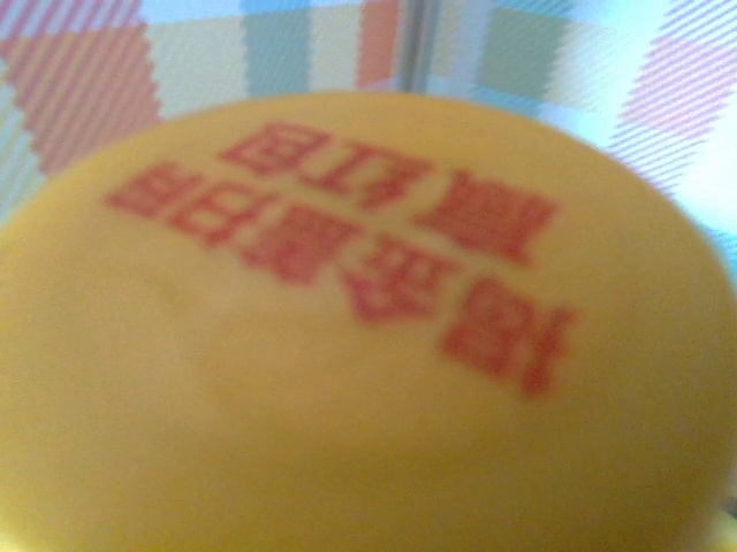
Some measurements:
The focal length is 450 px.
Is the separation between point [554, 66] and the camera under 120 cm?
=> yes
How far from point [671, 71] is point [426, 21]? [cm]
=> 27.6
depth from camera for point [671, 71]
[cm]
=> 46.0
